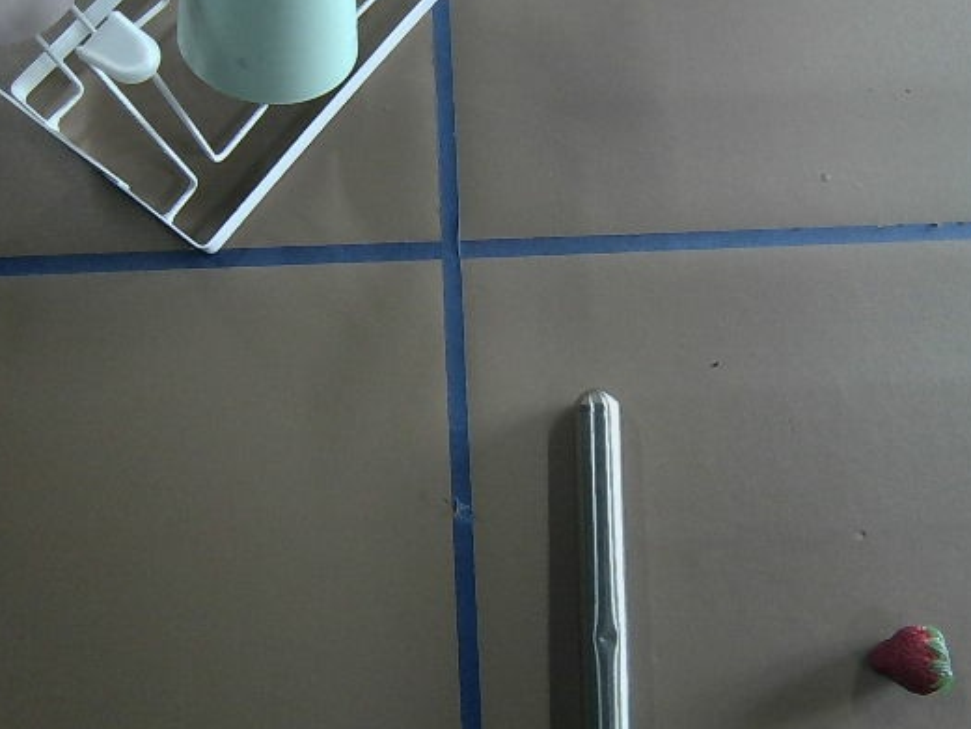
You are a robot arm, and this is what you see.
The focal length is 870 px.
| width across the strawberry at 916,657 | 0.032 metres |
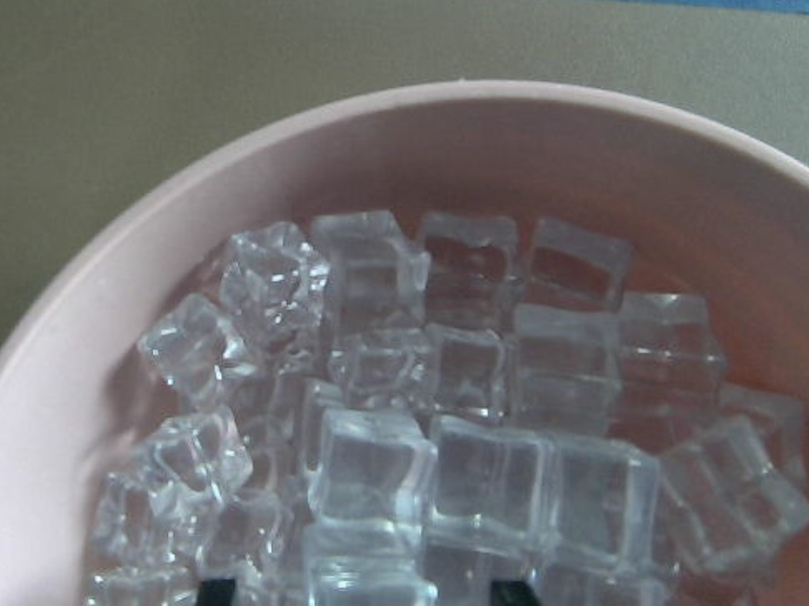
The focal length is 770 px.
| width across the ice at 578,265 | 0.022 metres |
